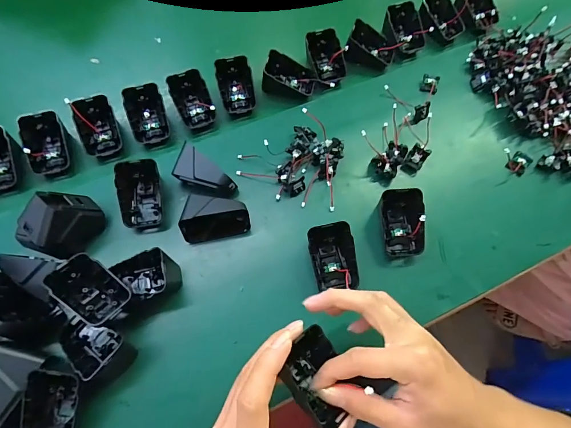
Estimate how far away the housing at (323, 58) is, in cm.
46.5
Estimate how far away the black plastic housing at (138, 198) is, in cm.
37.1
